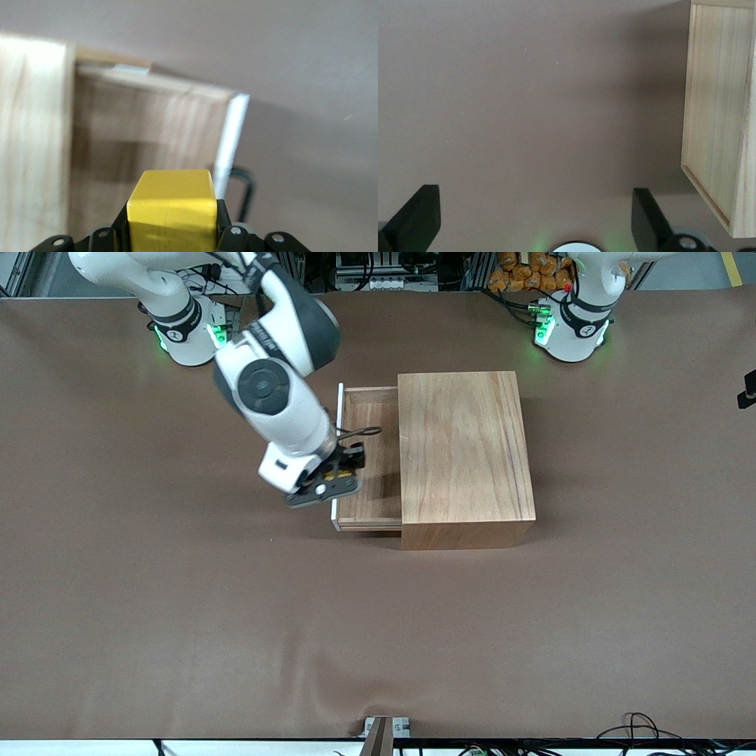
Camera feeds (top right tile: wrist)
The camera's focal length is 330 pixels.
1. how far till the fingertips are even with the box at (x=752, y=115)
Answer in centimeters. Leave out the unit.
26.7
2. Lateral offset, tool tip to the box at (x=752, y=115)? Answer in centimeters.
right 26.9
